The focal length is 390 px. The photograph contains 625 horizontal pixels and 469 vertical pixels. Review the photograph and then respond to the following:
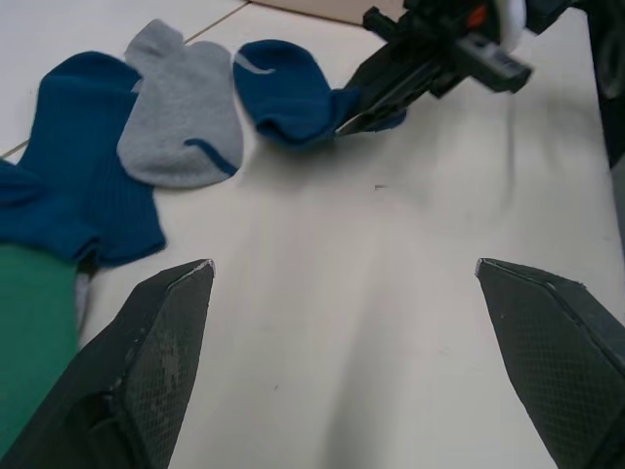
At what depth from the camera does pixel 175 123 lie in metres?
0.273

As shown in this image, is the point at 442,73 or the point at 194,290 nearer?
the point at 194,290

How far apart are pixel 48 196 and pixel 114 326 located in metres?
0.171

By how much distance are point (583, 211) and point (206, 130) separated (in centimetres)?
27.2

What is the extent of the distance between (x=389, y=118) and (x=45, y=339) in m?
0.214

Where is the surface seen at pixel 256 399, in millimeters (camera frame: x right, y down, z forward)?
(-25, 73, 170)

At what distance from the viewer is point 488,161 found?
295 mm

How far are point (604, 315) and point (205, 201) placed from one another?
0.213 meters

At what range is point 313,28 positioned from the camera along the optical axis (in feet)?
1.344

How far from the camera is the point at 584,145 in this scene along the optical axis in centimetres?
32.3

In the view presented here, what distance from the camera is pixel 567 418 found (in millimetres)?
67

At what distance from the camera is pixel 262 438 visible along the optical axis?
160 millimetres

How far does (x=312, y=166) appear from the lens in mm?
271

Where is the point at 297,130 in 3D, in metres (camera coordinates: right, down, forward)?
(-0.010, -0.063, 0.234)

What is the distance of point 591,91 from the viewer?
0.388 meters

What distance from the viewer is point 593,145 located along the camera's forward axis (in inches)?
12.76

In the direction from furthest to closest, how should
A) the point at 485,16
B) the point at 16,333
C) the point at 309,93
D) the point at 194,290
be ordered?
the point at 309,93, the point at 485,16, the point at 16,333, the point at 194,290

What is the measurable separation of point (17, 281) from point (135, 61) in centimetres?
22.0

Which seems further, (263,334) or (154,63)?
(154,63)

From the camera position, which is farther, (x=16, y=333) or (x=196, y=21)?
(x=196, y=21)

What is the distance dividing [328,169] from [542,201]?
0.504 feet

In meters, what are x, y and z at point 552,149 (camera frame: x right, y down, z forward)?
(0.196, -0.070, 0.314)

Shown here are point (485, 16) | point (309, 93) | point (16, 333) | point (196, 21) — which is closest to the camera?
point (16, 333)
